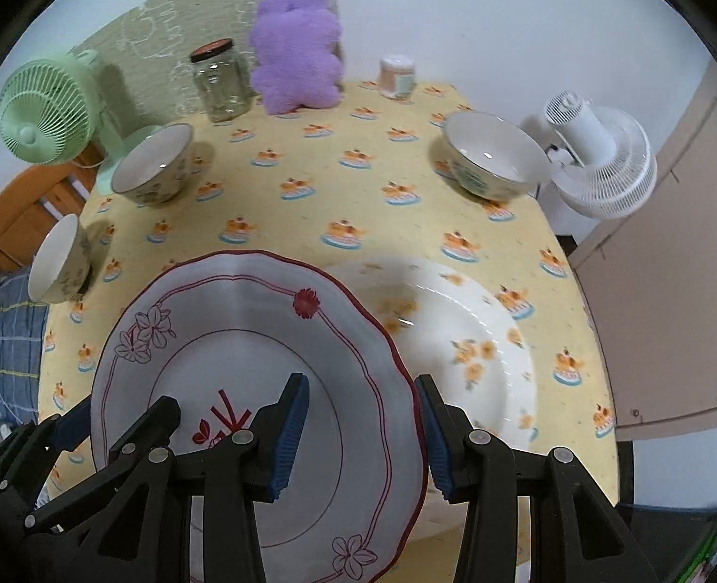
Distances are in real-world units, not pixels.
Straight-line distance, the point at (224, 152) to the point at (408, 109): 0.281 m.
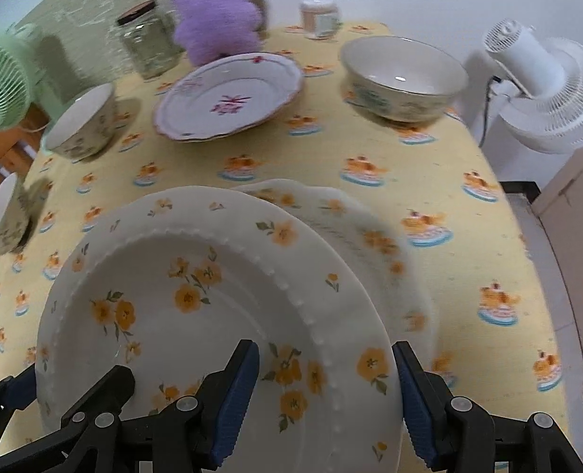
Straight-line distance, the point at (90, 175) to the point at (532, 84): 0.730 m.
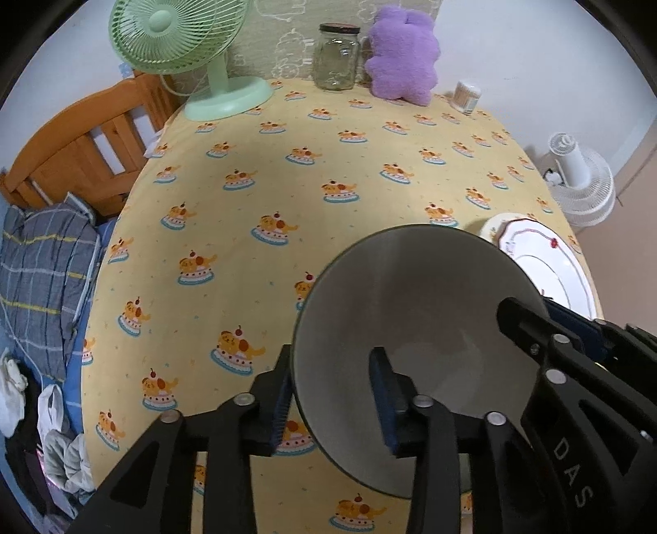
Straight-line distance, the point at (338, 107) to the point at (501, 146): 0.328 m.
